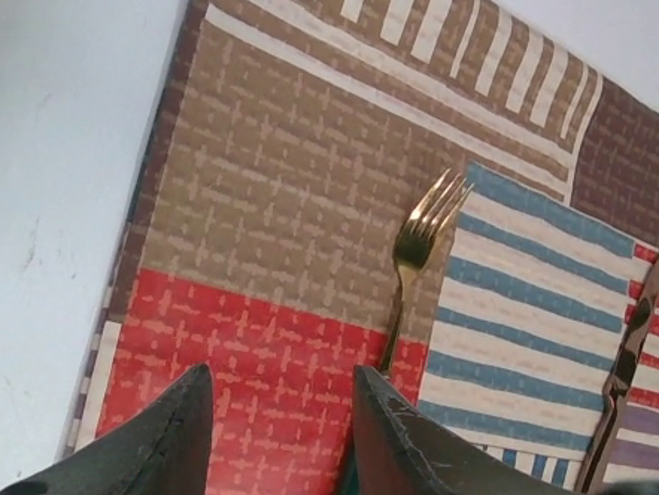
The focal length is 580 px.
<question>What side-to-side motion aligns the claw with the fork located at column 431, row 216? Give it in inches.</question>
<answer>Right by 3.0 inches</answer>
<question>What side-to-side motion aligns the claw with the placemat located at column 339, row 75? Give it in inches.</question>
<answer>Right by 1.1 inches</answer>
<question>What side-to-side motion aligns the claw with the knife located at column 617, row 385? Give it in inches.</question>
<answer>Right by 8.4 inches</answer>
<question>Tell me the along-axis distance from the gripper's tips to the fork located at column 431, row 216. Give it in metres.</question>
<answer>0.145 metres</answer>
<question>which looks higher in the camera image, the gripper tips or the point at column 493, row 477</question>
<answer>The gripper tips</answer>
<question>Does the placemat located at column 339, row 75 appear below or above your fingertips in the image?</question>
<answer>Above</answer>
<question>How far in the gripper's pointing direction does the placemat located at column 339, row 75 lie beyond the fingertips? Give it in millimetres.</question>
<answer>182 millimetres</answer>
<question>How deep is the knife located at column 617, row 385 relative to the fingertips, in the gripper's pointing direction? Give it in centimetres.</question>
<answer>11.6 centimetres</answer>
